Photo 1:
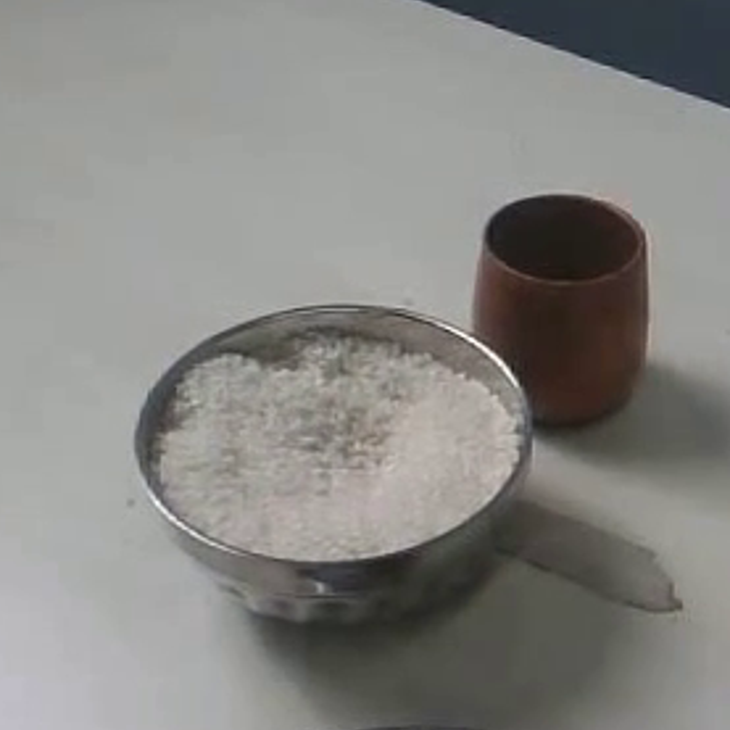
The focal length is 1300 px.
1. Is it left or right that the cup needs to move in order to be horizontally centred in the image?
left
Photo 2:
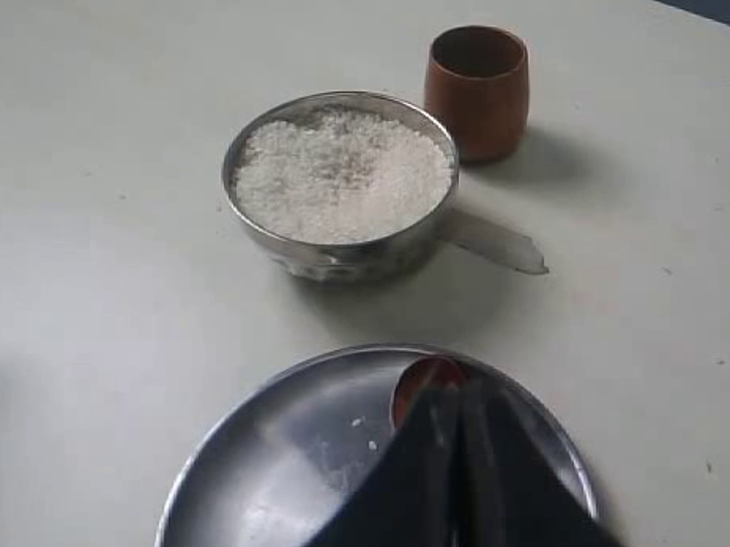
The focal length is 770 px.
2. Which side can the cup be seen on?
right
